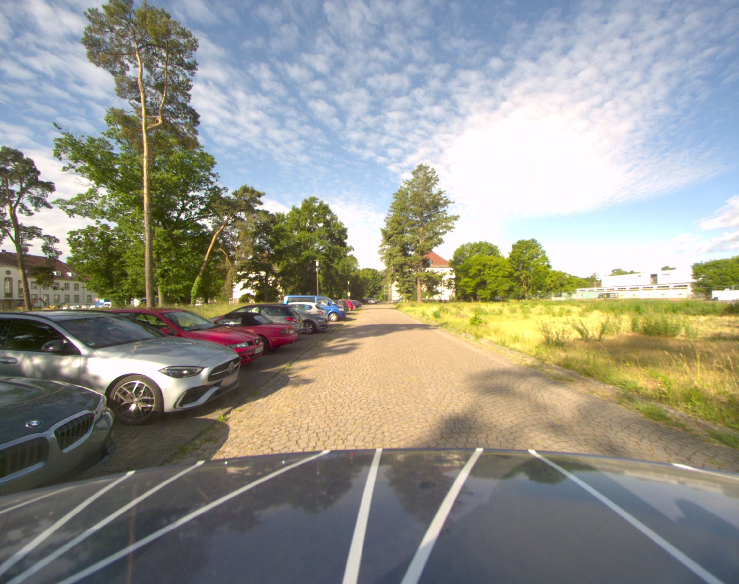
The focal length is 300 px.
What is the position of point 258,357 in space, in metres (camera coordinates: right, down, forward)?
(-2.60, 1.55, 7.06)

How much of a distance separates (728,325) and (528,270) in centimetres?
4040

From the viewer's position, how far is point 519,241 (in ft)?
169

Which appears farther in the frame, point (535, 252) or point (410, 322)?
point (535, 252)

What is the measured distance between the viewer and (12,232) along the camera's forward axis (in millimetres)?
41047

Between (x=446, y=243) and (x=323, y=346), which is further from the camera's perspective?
(x=446, y=243)

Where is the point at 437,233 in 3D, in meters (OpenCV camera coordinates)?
(13.91, -11.78, 59.69)

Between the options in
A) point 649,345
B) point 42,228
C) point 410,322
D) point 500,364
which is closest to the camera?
point 500,364

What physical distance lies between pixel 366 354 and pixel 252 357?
3.46m

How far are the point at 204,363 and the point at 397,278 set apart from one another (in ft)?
194

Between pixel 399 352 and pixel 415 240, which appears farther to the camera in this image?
pixel 415 240

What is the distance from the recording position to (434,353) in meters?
8.73

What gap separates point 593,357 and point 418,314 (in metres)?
19.7

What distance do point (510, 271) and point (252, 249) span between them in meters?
45.1

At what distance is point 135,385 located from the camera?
3807 millimetres

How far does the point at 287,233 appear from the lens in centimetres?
6159

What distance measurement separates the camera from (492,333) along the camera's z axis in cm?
1175

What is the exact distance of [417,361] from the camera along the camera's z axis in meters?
7.59

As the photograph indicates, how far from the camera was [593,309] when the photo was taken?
21.5 metres

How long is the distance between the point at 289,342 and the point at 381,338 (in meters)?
4.61

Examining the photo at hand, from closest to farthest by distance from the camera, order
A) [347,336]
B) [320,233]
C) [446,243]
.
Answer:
[347,336], [446,243], [320,233]

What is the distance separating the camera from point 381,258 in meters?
68.8

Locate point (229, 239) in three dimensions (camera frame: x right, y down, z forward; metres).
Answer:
(-21.69, -8.22, 47.48)
